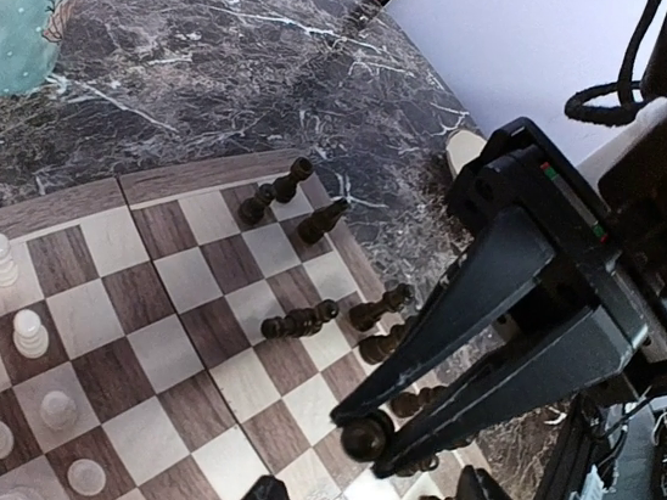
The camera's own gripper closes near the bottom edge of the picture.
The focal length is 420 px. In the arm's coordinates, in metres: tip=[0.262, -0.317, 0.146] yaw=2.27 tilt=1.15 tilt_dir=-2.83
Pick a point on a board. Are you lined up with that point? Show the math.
Board: pixel (151, 287)
Where the gripper would land if it went straight down: (220, 495)
Gap right in the image ≈ -0.050 m
Gap up in the image ≈ 0.091 m
Image right, in the arm's axes = (cos(yaw), sin(yaw)) = (cos(2.27), sin(2.27)) = (-0.644, 0.765)
Image up, in the arm's axes = (-sin(yaw), cos(yaw)) = (-0.765, -0.644)
Move = gap right * image right + gap up * image up = -0.050 * (-0.644, 0.765) + 0.091 * (-0.765, -0.644) = (-0.037, -0.097) m
Goal = tip + move = (0.262, -0.317) + (-0.037, -0.097) = (0.225, -0.414) m
Length of the move = sqrt((-0.037)^2 + (-0.097)^2) = 0.104 m
Lined up (within 0.02 m)? 0.104 >= 0.02, so no
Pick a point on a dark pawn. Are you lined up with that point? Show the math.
Dark pawn: pixel (324, 219)
Where the gripper would land if it went straight down: (220, 495)
Gap right in the image ≈ 0.031 m
Gap up in the image ≈ 0.157 m
Image right, in the arm's axes = (cos(yaw), sin(yaw)) = (cos(2.27), sin(2.27)) = (-0.644, 0.765)
Image up, in the arm's axes = (-sin(yaw), cos(yaw)) = (-0.765, -0.644)
Move = gap right * image right + gap up * image up = 0.031 * (-0.644, 0.765) + 0.157 * (-0.765, -0.644) = (-0.140, -0.077) m
Goal = tip + move = (0.262, -0.317) + (-0.140, -0.077) = (0.122, -0.394) m
Length of the move = sqrt((-0.140)^2 + (-0.077)^2) = 0.160 m
Lined up (within 0.02 m)? 0.160 >= 0.02, so no
